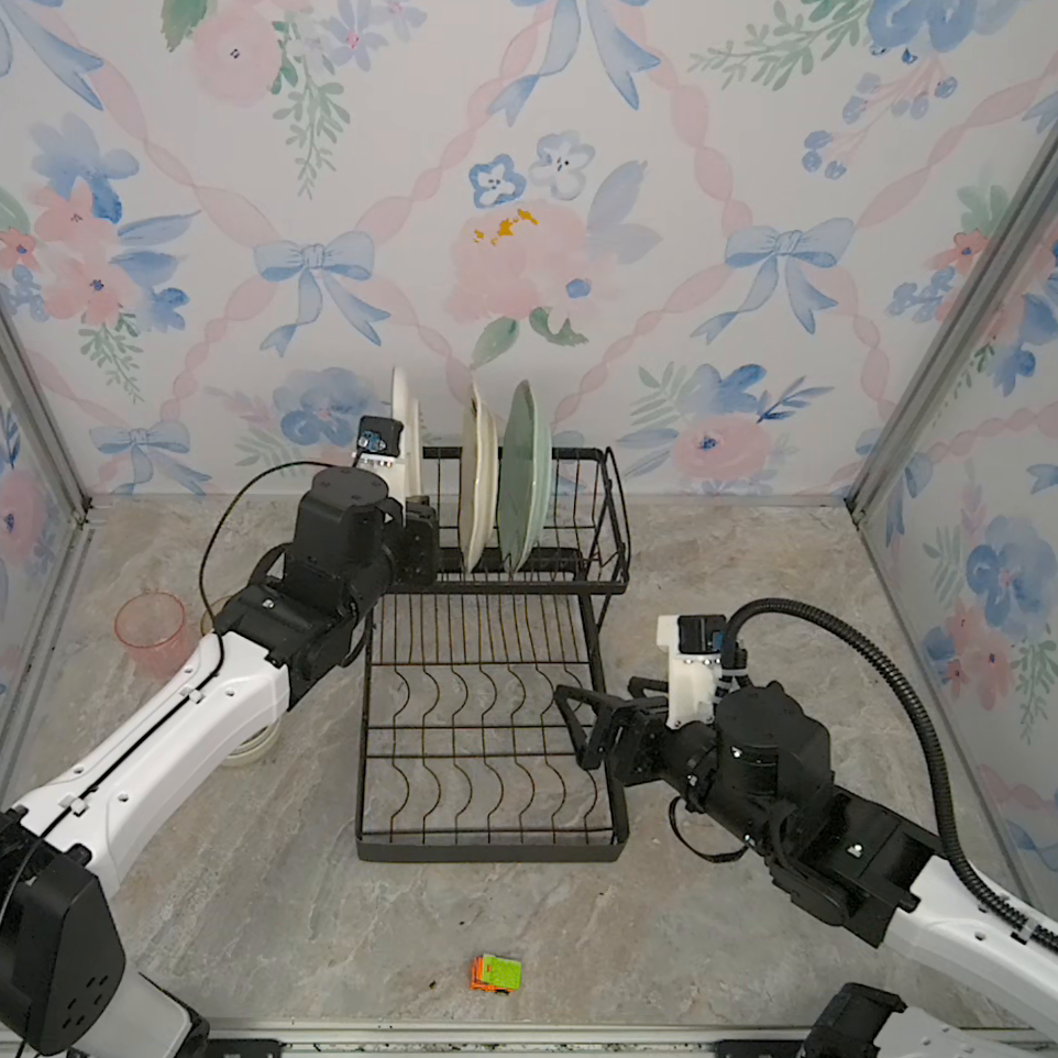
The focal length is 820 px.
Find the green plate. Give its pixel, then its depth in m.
(525, 522), 0.764 m
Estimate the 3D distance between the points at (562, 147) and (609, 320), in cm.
22.6
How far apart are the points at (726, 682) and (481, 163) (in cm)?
62.3
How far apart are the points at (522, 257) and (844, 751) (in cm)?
70.0
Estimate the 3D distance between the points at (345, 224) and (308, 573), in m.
0.538
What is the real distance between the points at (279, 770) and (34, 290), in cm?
65.3
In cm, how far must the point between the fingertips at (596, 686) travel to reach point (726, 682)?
13.8
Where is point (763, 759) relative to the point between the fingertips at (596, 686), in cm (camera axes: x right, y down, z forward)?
6.8, 2.3, -20.5
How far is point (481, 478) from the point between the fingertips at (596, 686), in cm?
21.7
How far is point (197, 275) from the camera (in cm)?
99.8
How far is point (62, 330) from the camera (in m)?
1.042
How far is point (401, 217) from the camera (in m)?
0.945
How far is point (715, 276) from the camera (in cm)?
100.1
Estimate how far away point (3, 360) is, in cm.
103.2
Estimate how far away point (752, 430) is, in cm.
117.5
